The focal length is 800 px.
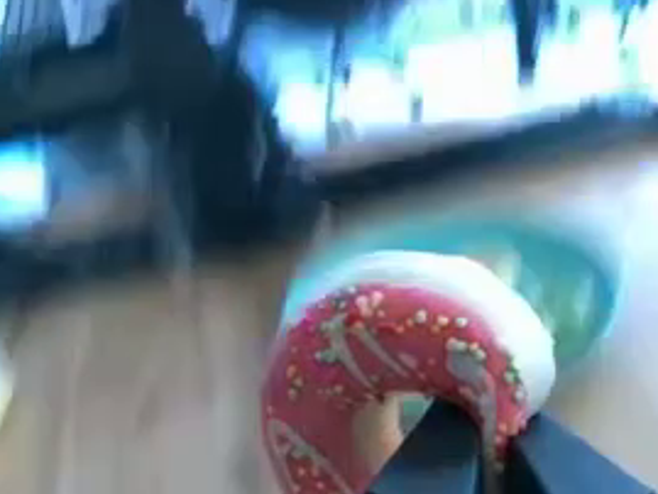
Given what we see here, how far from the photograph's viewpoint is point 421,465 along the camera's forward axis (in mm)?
81

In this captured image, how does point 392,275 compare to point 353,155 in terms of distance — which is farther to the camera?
point 353,155

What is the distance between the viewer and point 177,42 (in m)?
0.554

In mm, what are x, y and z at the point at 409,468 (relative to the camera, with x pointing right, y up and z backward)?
(8, -23, -81)

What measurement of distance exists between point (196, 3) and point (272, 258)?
0.184 meters

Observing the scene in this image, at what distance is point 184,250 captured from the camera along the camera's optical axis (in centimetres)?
61.5

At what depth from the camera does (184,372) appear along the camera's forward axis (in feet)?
1.631

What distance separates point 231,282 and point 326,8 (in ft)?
1.328

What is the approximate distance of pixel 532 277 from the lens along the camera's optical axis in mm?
493

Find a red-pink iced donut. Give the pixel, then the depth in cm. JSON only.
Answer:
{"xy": [402, 380], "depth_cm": 10.6}

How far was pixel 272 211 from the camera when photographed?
618 mm

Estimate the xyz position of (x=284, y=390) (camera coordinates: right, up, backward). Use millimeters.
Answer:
(-6, -20, -115)

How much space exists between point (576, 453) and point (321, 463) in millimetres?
43

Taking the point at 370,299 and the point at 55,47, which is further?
the point at 55,47

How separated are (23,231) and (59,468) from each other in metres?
0.226

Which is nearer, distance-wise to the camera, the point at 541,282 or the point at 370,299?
the point at 370,299

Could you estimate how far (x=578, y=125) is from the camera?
682 mm

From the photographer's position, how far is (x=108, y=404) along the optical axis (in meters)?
0.484
